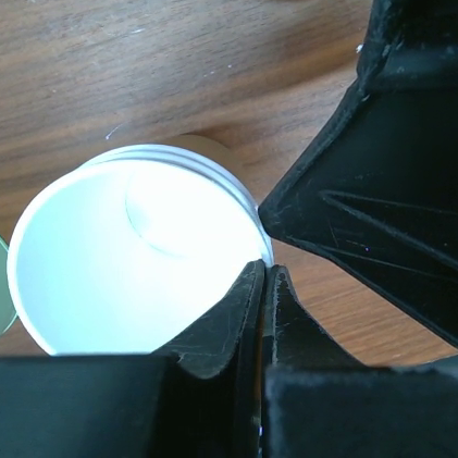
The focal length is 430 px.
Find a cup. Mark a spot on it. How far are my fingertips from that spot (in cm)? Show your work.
Where the fingertips would meet: at (267, 270), depth: about 14.8 cm
Cup: at (125, 250), depth: about 16.5 cm
Ahead = object depth - fingertip depth = 16.5 - 14.8 = 1.7 cm
Right of the fingertips: about -5.6 cm
Down from the fingertips: about -0.5 cm
Distance = sqrt(ahead^2 + right^2 + down^2) = sqrt(1.7^2 + (-5.6)^2 + (-0.5)^2) = 5.9 cm
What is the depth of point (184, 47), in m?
0.226
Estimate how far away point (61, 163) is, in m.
0.243
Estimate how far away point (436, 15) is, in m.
0.066
